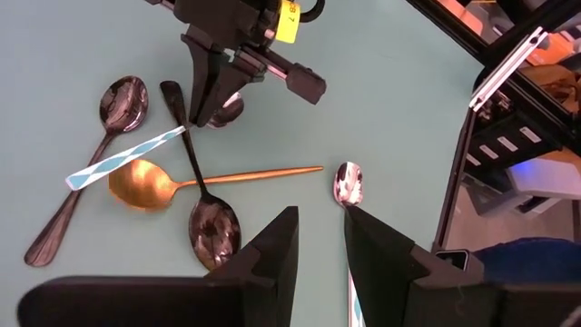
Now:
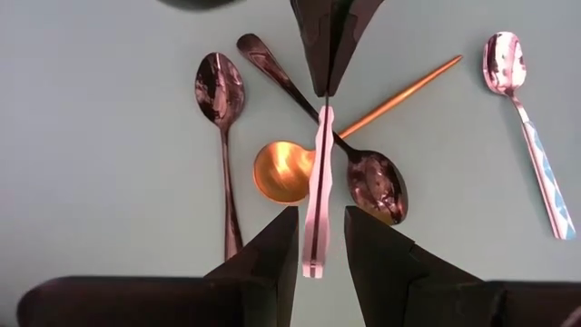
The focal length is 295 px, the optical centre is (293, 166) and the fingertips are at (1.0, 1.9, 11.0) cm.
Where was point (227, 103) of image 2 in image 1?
[125, 113]
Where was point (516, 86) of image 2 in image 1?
[351, 202]
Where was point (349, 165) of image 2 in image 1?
[198, 204]
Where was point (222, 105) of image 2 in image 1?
[120, 112]
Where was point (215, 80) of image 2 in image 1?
[125, 89]
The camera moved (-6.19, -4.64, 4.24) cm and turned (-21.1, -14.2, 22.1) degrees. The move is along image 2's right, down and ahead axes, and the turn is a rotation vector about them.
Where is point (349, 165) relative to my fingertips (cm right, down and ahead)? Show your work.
In image 1: (198, 204)
Lens distortion: small
Without the rotation = (198, 204) rotated by (21.1, 14.2, -22.1) degrees = (273, 115)
Shift in x = 273 - 349 = -76 px
Pixels from centre = 273 - 293 = -20 px
Depth = (focal length * move right - pixels from centre * move ahead) / shift = (295 * (-6.19) - (-20) * 4.24) / (-76) = (-1826.05 - (-84.8)) / (-76) = -1741.25 / (-76) = 22.9 cm
Right of the camera = (x - centre x) * depth / focal length = (349 - 293) * 22.9 / 295 = 4.3 cm
Down from the camera = (y - centre y) * depth / focal length = (165 - 166) * 22.9 / 295 = -0.1 cm
From the fingertips = (right, down, depth) - fingertips = (4.3, -0.1, 22.9) - (1.0, 1.9, 11.0) = (3.3, -2.0, 11.9) cm
If I closed now, would that point be between the fingertips? no
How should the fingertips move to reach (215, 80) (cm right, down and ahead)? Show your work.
In image 1: (125, 89)
Lens distortion: small
Without the rotation = (125, 89) rotated by (21.1, 14.2, -22.1) degrees = (159, 37)
Shift in x = 159 - 215 = -56 px
Pixels from centre = 159 - 293 = -134 px
Depth = (focal length * move right - pixels from centre * move ahead) / shift = (295 * (-6.19) - (-134) * 4.24) / (-56) = (-1826.05 - (-568.16)) / (-56) = -1257.89 / (-56) = 22.5 cm
Right of the camera = (x - centre x) * depth / focal length = (215 - 293) * 22.5 / 295 = -5.9 cm
Down from the camera = (y - centre y) * depth / focal length = (80 - 166) * 22.5 / 295 = -6.6 cm
From the fingertips = (right, down, depth) - fingertips = (-5.9, -6.6, 22.5) - (1.0, 1.9, 11.0) = (-6.9, -8.5, 11.5) cm
If I closed now, would that point be between the fingertips? no
